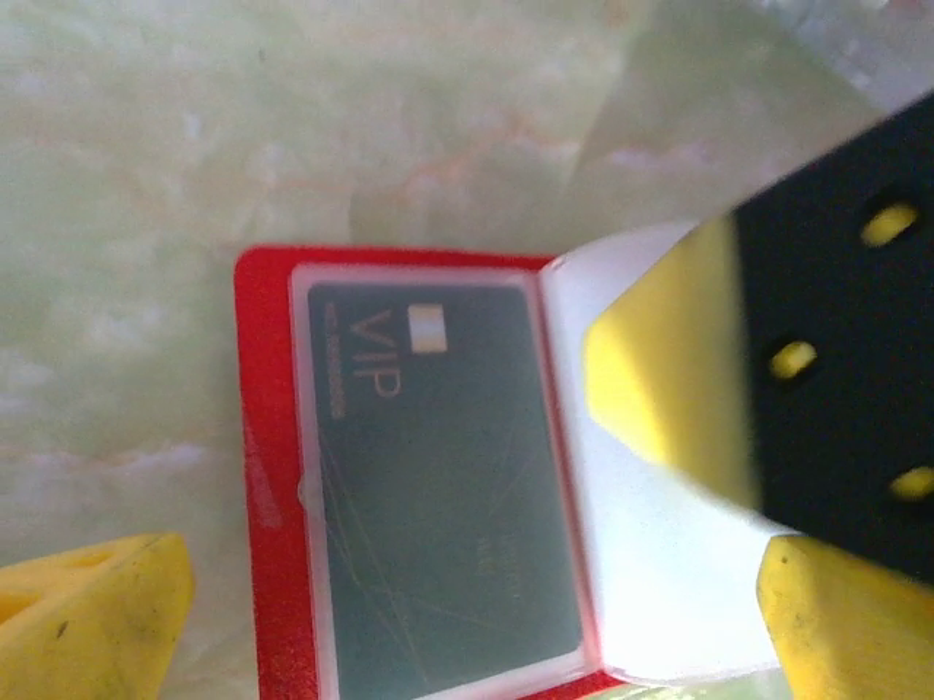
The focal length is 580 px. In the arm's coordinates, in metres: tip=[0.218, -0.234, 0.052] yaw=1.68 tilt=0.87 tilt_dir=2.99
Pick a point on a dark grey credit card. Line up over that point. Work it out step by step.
Dark grey credit card: at (453, 562)
Where the gripper would land: (434, 530)
Gap right in the picture ≈ 0.004 m
Gap up in the picture ≈ -0.007 m
Picture right, in the arm's axes = (cos(yaw), sin(yaw)) = (cos(1.68), sin(1.68)) = (-0.109, 0.994)
Picture up, in the arm's axes = (-sin(yaw), cos(yaw)) = (-0.994, -0.109)
Move = gap right × picture right + gap up × picture up = 0.004 × (-0.109, 0.994) + (-0.007) × (-0.994, -0.109) = (0.007, 0.005) m
Goal = tip + move = (0.218, -0.234) + (0.007, 0.005) = (0.225, -0.229) m
Length of the move = √(0.007² + 0.005²) = 0.009 m
Lined up to begin with (within 0.02 m)? 0.009 < 0.02, so yes
